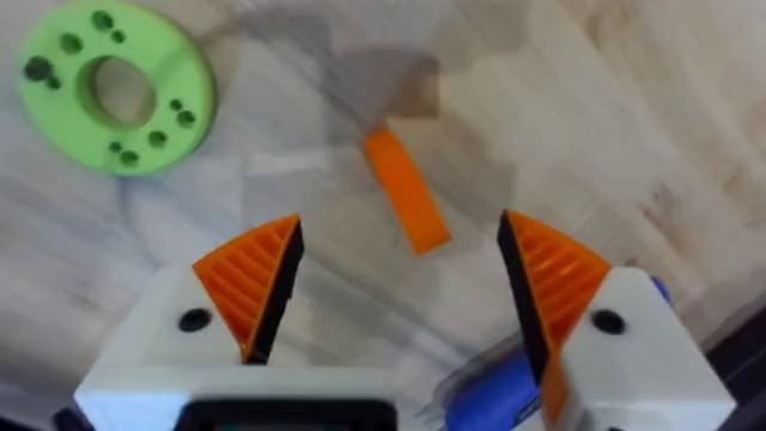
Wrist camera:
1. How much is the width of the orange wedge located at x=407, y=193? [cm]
1.9cm
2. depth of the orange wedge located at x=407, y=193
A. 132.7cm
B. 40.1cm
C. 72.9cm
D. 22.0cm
D
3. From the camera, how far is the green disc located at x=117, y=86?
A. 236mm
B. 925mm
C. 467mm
A
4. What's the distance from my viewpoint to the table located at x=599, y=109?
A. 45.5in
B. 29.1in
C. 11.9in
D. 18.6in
C
